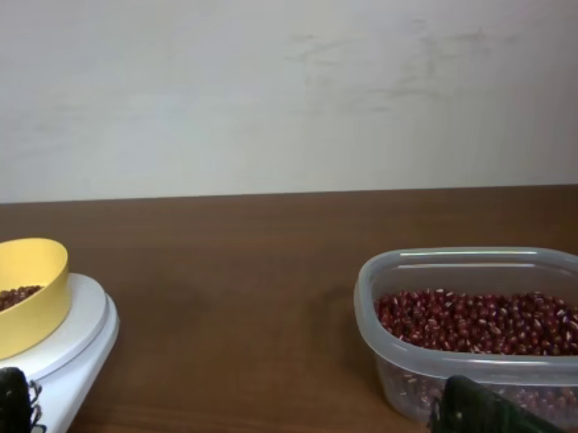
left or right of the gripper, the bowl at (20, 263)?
left
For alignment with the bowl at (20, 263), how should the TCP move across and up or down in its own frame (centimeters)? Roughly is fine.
20 cm left, 11 cm down
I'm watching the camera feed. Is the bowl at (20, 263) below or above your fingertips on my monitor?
above
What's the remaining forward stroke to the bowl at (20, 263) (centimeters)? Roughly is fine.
approx. 27 cm
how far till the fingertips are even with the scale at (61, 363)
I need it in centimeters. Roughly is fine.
approx. 18 cm
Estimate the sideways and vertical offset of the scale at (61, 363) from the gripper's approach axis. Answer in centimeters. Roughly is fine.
13 cm left, 15 cm down
